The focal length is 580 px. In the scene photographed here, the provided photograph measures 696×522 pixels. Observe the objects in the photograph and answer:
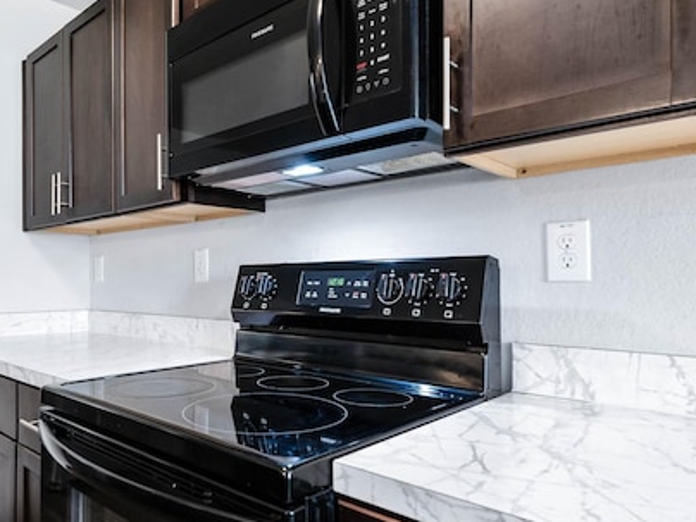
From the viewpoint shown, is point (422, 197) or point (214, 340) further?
point (214, 340)

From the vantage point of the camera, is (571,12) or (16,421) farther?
(16,421)

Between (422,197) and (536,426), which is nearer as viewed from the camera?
(536,426)

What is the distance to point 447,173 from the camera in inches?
57.3

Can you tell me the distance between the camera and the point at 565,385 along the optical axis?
4.13 ft

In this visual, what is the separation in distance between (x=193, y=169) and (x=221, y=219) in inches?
21.8

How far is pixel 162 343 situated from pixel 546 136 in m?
1.61

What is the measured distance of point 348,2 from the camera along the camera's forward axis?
1.14m

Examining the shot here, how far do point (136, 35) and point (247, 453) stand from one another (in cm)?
143

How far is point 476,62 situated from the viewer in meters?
1.06

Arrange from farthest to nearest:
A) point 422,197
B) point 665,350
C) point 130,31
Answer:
point 130,31 > point 422,197 > point 665,350

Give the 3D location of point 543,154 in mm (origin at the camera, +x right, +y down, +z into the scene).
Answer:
(361, -200, 1174)

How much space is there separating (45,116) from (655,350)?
7.22 ft

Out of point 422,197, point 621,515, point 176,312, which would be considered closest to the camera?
point 621,515

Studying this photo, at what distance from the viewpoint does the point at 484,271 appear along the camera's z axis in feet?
4.17

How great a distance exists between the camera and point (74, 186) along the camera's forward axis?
6.81 ft

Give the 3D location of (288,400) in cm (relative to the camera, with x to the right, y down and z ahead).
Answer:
(-12, 29, 119)

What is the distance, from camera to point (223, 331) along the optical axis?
1.95m

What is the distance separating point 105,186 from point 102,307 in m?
0.87

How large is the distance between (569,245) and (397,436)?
1.92ft

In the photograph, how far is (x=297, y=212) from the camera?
1764 mm

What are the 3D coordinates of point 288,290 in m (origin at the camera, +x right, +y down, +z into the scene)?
(-0.16, 0.08, 1.57)

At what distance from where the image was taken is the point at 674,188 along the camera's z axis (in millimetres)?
1172
